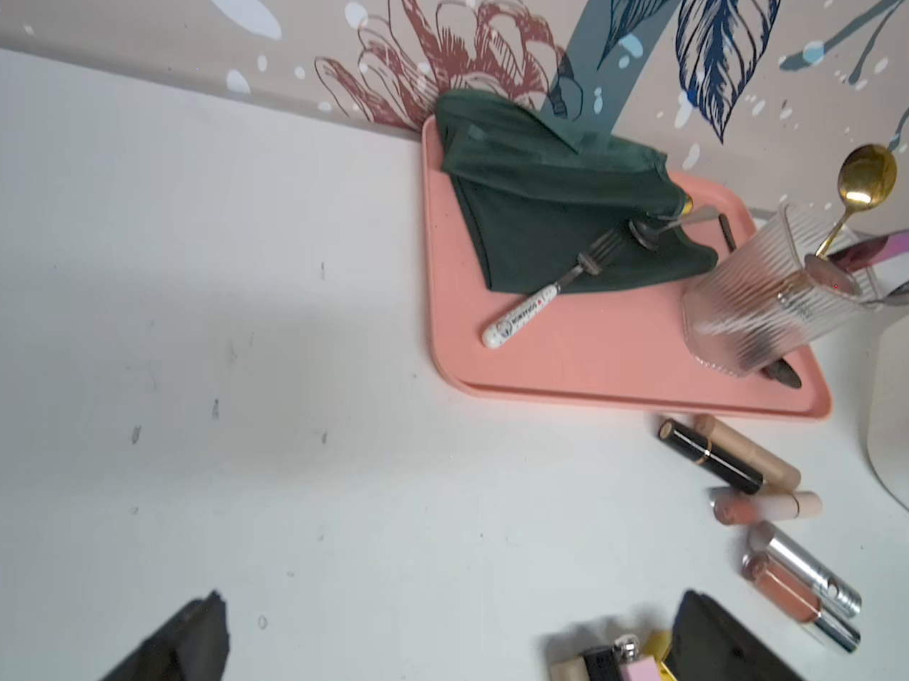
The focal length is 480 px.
Operator: What about the pink tray near (600,349), within 20 centimeters of the jaw tips?
Options: Yes | No
Robot: No
